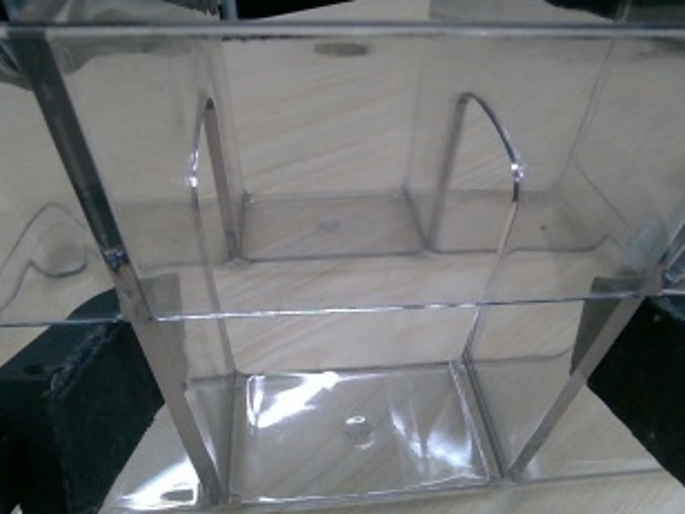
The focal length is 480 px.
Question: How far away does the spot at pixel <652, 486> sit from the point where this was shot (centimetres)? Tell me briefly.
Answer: About 13.9 centimeters.

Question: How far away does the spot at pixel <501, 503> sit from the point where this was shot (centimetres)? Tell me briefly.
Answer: I'd estimate 13.5 centimeters.

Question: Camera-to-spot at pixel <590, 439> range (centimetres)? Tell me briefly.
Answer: 15.0 centimeters, roughly.

